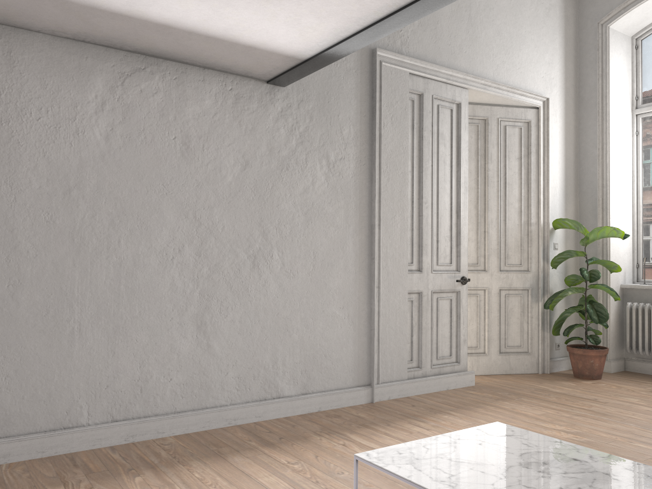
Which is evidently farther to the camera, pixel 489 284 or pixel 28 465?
pixel 489 284

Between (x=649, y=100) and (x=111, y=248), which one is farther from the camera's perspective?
(x=649, y=100)

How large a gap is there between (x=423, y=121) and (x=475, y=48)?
1.05 metres

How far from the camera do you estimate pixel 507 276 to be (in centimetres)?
589

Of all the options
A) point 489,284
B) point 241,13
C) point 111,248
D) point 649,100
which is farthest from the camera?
point 649,100

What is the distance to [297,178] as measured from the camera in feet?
14.0

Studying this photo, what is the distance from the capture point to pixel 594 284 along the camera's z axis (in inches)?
227

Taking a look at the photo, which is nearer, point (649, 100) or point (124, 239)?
point (124, 239)

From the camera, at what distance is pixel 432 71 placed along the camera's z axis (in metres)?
5.10

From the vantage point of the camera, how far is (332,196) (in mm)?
4464

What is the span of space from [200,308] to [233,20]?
1.84 metres

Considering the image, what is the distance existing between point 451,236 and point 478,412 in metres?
1.66

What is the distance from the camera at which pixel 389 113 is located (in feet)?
15.8

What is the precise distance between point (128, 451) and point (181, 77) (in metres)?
2.40

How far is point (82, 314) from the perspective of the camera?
3406mm

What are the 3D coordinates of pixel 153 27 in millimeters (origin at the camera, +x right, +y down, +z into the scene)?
(-976, -1260, 3199)

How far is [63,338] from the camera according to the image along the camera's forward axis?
132 inches

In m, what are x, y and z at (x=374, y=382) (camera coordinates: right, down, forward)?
(0.39, 1.09, 4.61)

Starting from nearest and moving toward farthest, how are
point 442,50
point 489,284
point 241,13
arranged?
point 241,13 → point 442,50 → point 489,284

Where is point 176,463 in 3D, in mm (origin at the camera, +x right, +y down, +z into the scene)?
(-844, 1203, 3177)

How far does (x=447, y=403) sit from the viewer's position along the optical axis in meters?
4.62

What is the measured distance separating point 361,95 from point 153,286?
2290 mm

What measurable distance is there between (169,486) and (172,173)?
193 centimetres
